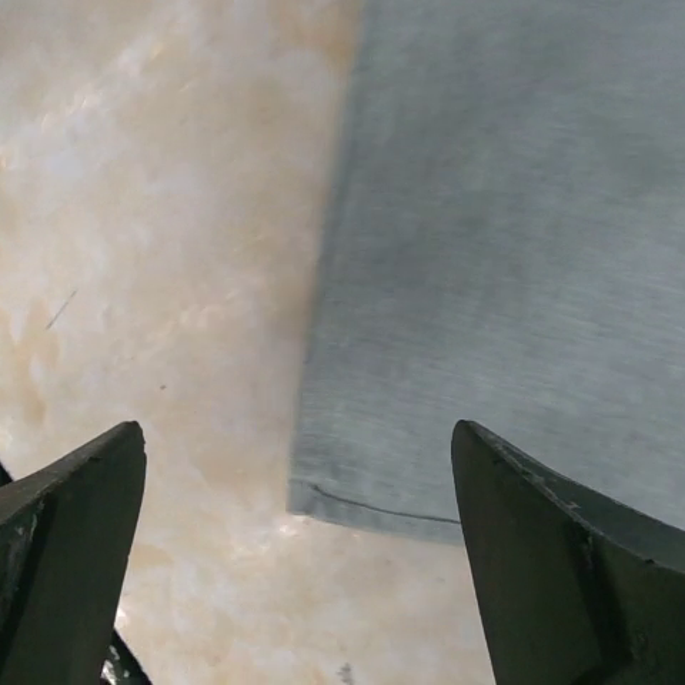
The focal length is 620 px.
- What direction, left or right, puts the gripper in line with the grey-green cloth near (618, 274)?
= right
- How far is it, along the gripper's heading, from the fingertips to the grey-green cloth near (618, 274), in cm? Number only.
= 8.1
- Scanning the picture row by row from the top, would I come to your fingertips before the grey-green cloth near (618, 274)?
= no
